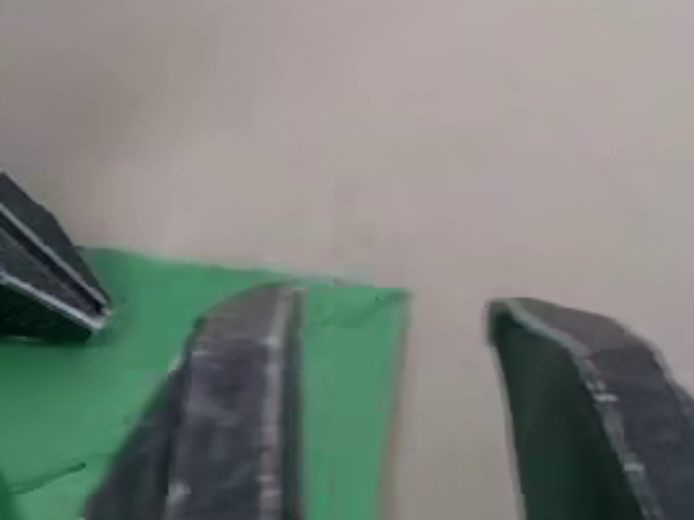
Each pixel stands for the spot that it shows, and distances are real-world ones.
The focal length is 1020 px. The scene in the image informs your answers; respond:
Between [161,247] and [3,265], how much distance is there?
0.097 ft

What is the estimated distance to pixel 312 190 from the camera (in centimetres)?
18.3

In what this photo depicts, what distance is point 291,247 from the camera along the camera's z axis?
6.93 inches

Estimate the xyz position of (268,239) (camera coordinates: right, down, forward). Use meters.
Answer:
(-0.014, -0.004, 0.176)

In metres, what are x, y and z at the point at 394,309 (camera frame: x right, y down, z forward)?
(0.008, 0.008, 0.169)

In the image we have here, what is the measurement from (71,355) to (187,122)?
0.05m

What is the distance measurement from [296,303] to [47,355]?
81 millimetres

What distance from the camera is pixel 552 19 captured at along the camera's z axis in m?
0.21

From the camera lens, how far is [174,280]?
0.563ft

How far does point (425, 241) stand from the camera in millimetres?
177

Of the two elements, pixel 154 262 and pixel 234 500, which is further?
pixel 154 262

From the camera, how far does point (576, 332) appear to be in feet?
0.28

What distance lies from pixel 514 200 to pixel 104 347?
76 mm

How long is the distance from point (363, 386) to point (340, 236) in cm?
2.9

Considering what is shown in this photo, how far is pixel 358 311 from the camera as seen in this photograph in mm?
169

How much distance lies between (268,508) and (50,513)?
0.09 meters

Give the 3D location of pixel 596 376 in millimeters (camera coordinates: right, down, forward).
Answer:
(19, 9, 79)

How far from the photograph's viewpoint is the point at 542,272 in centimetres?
17.4

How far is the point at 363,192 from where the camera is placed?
0.598 feet
